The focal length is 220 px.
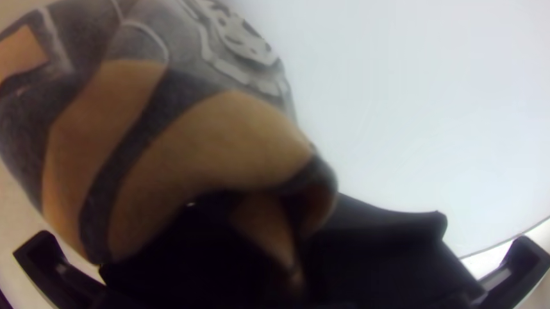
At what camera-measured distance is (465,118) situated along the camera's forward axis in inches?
11.88

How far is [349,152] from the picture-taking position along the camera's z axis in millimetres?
438

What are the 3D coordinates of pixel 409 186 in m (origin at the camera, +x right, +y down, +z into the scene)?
(0.301, 0.083, 0.430)

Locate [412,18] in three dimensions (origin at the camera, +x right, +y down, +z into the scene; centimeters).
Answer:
(22.5, -21.5, 25.5)

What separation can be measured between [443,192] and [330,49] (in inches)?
16.44

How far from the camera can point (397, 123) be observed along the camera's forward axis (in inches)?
14.47

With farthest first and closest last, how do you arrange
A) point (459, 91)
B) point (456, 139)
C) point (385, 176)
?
point (385, 176), point (456, 139), point (459, 91)

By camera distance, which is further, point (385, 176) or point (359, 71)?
point (385, 176)

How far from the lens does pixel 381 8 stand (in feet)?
0.88

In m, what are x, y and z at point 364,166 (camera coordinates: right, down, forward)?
(0.189, 0.029, 0.444)

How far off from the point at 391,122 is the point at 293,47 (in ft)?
0.76

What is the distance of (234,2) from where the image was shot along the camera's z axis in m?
0.34

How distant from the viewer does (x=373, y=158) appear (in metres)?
0.43

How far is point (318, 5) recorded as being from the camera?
30.2cm

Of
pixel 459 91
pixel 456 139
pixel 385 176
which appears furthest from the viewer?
pixel 385 176

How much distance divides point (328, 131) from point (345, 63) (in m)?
0.14

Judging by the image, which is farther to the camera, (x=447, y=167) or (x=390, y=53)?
(x=447, y=167)

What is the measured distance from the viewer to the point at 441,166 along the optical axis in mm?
375

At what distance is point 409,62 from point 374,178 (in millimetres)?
258

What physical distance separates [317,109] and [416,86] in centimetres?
19.6

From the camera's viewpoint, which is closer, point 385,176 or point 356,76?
point 356,76

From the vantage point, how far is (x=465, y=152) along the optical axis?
33.4cm

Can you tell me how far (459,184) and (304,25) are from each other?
1.609 feet
